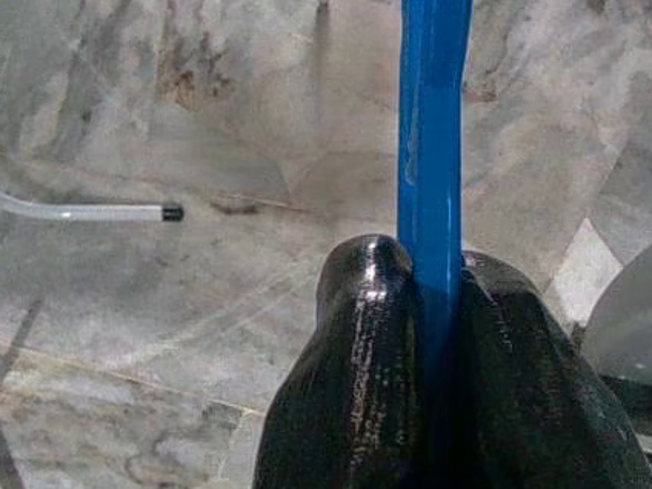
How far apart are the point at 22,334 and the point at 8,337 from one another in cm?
2.1

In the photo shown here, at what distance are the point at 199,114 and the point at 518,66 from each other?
1.753ft

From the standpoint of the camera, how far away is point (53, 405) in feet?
2.868

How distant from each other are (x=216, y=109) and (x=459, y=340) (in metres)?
1.025

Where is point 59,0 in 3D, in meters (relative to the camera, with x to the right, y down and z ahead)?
(-0.514, -0.473, 1.242)

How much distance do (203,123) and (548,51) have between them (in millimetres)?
583

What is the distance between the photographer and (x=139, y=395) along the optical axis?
33.80 inches

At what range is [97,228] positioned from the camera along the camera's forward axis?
0.985 metres

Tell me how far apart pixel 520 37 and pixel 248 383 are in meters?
0.713

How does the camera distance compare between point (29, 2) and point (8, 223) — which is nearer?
point (8, 223)

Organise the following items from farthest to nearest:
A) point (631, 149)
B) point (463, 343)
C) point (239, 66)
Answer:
point (239, 66)
point (631, 149)
point (463, 343)

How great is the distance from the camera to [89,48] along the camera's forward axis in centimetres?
116.6

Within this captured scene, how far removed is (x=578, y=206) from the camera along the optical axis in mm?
868

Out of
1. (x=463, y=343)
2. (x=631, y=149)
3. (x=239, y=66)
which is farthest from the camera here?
(x=239, y=66)

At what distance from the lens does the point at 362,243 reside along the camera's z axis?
0.082 m

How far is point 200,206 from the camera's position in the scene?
969 millimetres

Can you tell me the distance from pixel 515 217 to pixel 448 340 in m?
0.844

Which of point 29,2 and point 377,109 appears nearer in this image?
point 377,109

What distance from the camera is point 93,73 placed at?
1.135 metres

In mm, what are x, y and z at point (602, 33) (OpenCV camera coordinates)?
(467, -359, 1010)

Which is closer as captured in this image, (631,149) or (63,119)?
(631,149)

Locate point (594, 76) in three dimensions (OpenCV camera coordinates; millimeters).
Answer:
(434, -273, 970)

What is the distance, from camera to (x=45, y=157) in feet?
3.486
